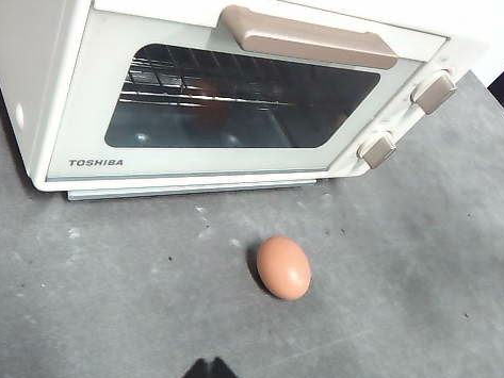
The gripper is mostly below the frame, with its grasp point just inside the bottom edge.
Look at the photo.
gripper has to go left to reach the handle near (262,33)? No.
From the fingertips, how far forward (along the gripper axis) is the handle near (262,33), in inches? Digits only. 7.4
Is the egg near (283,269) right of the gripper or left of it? right
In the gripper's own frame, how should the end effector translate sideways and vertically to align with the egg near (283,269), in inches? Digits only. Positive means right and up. 2.5, -3.4
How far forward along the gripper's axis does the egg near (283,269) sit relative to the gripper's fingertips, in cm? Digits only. 28.1
